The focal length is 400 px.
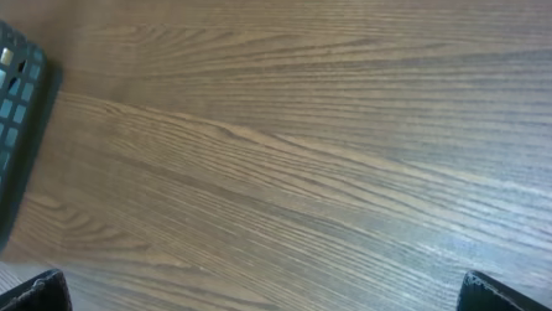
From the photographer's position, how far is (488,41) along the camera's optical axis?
1.207 feet

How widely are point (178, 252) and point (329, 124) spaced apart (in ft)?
0.724

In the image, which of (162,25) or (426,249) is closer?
(426,249)

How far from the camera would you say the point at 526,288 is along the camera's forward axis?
1.005 ft

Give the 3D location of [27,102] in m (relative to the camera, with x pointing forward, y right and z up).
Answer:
(0.598, -0.382, 0.082)

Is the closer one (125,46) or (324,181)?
(324,181)

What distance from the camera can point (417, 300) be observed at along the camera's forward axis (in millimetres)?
336

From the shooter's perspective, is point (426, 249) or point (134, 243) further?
point (134, 243)

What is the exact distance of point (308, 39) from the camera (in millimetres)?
456

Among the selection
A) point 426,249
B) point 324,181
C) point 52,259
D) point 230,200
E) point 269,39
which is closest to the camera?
point 426,249

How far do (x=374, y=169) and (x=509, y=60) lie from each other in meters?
0.150

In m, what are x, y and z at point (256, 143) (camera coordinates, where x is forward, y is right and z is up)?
(0.448, -0.022, 0.014)

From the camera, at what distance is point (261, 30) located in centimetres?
49.1

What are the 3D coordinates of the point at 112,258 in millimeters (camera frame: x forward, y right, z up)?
(496, -205, -128)

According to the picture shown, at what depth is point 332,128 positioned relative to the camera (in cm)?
41.2

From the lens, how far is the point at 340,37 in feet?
1.437

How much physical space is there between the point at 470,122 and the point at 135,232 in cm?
38.9

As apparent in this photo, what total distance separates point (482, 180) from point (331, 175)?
0.132m

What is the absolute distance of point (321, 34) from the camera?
1.481 feet

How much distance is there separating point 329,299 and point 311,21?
11.82 inches

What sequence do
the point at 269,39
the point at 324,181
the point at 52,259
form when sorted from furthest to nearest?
the point at 52,259 → the point at 269,39 → the point at 324,181

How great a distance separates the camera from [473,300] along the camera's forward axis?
0.298 ft

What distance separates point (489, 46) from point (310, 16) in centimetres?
19.3
